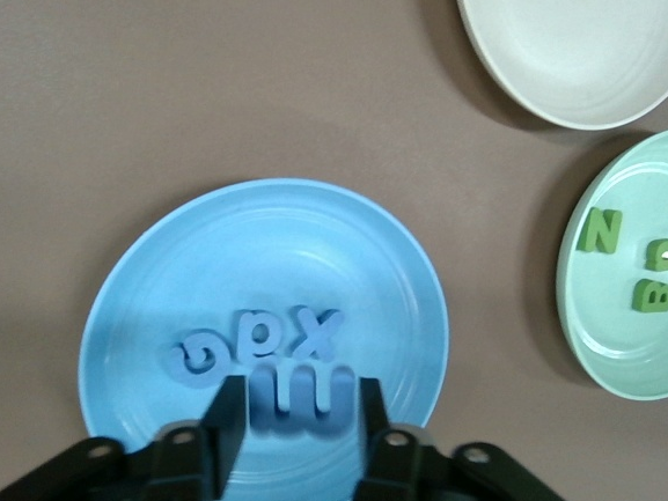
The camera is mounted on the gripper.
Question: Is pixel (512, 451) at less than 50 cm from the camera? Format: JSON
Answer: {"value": true}

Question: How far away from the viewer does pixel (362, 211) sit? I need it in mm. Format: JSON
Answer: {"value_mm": 244}

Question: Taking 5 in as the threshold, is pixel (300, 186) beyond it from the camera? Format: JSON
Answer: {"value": true}

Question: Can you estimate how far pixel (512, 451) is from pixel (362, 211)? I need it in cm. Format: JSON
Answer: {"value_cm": 22.7}

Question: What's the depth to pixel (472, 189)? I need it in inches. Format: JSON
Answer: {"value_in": 11.4}

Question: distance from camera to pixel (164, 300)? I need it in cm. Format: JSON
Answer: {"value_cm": 23.4}

